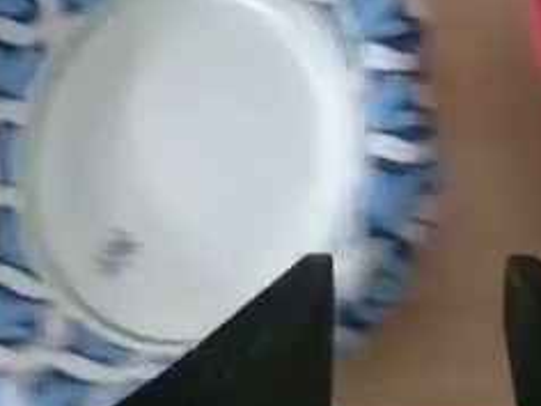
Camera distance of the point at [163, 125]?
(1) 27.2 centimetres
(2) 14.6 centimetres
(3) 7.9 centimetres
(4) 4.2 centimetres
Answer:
(1)
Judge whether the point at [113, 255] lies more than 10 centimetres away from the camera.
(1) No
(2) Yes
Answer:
(2)
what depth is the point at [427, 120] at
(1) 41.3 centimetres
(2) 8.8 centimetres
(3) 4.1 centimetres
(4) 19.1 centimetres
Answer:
(4)
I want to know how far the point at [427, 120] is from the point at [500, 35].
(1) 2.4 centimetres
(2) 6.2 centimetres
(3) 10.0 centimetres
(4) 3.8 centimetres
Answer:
(2)
